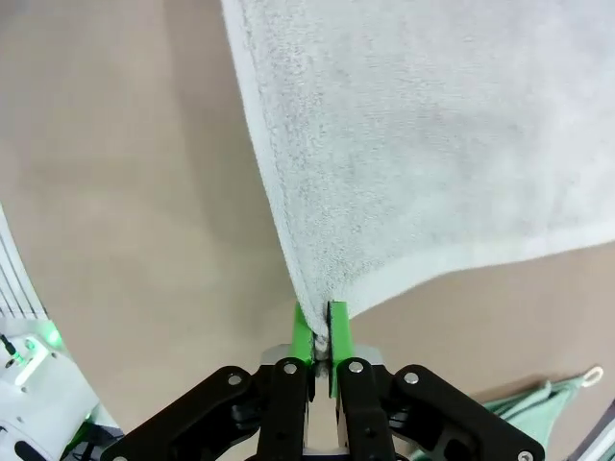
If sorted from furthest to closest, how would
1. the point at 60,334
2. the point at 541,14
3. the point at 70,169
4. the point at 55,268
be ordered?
the point at 60,334 > the point at 55,268 > the point at 70,169 > the point at 541,14

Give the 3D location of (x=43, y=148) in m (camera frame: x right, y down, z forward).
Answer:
(-0.156, -0.052, 0.157)

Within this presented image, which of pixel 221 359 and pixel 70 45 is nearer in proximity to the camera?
pixel 70 45

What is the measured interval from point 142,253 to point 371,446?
0.546ft

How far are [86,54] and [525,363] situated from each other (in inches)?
14.64

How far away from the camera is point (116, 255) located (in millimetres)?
189

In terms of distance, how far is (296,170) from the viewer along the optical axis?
14.7 centimetres

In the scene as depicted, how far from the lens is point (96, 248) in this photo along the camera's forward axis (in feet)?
0.610

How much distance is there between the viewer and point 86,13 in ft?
0.418

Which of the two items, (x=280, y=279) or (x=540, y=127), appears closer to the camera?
(x=540, y=127)

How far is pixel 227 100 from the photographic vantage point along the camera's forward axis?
15.3 cm

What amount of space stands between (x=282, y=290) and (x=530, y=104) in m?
0.170

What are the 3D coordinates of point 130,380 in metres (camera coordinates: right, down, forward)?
(-0.144, 0.116, 0.238)

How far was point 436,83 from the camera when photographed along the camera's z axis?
0.138 meters

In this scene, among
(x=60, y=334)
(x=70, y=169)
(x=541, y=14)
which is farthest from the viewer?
(x=60, y=334)

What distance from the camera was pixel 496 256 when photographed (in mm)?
185

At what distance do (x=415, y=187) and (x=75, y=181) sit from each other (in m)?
0.185

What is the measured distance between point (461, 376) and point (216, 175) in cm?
22.8

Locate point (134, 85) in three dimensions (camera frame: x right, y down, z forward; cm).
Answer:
(-8.7, -7.5, 14.7)

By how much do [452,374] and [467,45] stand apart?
0.222 meters

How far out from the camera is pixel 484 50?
13.1 centimetres

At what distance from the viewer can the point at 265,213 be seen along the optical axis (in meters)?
0.179

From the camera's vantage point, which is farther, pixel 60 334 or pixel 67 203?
pixel 60 334
